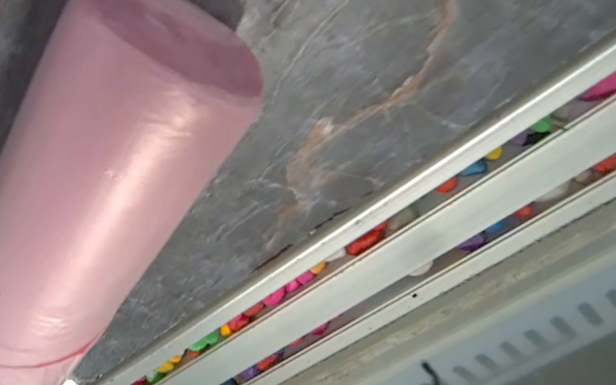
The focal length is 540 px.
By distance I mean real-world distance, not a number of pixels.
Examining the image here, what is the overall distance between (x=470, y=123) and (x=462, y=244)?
0.182ft

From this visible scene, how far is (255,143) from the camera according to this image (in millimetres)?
167

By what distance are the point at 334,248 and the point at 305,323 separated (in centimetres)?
4.1

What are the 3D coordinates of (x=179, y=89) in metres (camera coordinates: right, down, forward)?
(-0.026, -0.020, 0.105)

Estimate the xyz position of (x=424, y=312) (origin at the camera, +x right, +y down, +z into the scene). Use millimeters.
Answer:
(41, 42, 241)

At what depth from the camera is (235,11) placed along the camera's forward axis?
0.455ft

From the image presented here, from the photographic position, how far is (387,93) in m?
0.168

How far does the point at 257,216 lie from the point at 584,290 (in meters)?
0.132

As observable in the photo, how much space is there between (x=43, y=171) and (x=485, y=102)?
129 mm

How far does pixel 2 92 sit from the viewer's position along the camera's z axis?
0.438 feet

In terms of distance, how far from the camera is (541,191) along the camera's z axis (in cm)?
21.1

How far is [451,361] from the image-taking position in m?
0.261

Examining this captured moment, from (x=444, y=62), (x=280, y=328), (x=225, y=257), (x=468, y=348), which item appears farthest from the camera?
(x=468, y=348)

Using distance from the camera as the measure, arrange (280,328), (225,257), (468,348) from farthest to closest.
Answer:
(468,348) > (280,328) > (225,257)

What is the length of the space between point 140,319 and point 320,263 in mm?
72

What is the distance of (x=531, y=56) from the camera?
0.173 metres

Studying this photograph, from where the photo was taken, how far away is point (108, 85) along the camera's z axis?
10.2cm

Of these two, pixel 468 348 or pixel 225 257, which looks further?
pixel 468 348

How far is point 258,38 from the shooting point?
5.72 inches

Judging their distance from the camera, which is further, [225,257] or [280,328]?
[280,328]

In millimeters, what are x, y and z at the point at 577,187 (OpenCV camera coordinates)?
(85, -4, 214)

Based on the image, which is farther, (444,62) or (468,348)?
(468,348)

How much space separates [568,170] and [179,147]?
142 millimetres
